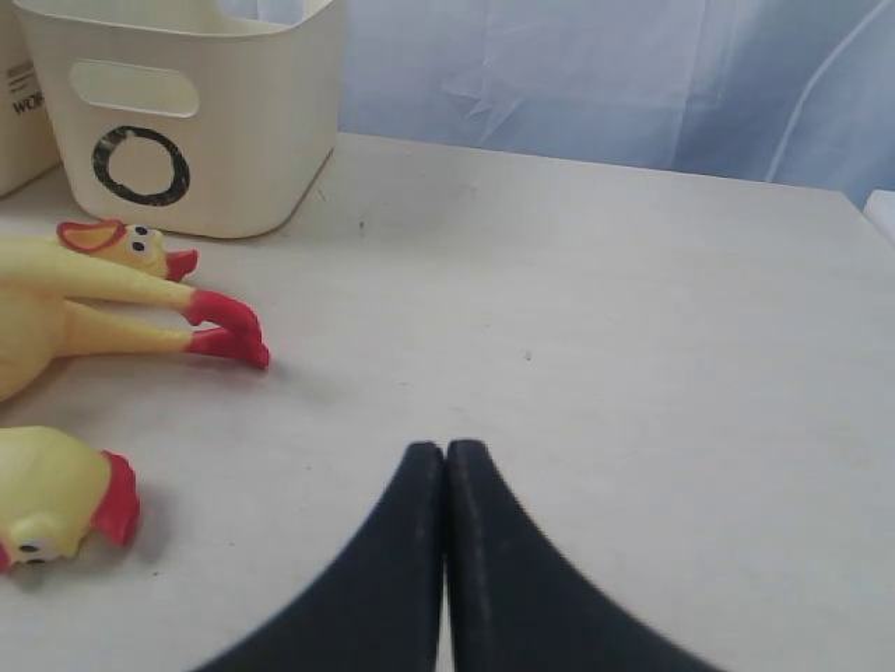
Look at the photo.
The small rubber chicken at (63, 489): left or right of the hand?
Left.
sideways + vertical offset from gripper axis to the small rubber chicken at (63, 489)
5.8 in to the left, 3.6 in down.
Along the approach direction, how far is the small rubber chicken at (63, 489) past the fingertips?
5.2 in.
